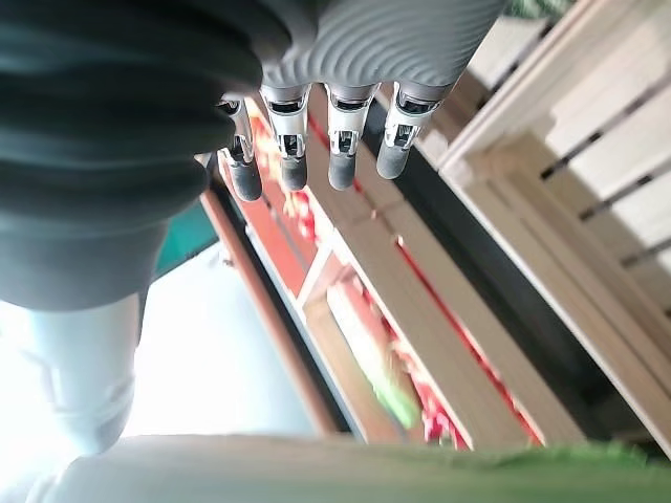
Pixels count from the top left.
[request] Estimate, in the real 3D scene, the distance from point [318, 25] to point [417, 392]. (in meters) Tell me briefly.
[reply] That's roughly 0.693 m.
[request] Which of these is closer to the viewer: point [471, 390] or point [586, 47]? Tell me briefly.
[reply] Point [586, 47].
[request] If I'm looking through this camera, how far away is point [417, 392]? (in meters) Tell me briefly.
[reply] Close to 0.660 m.
[request] Point [318, 25] and point [579, 147]: which of them is farther from the lens? Tell me briefly.
[reply] Looks like point [579, 147].
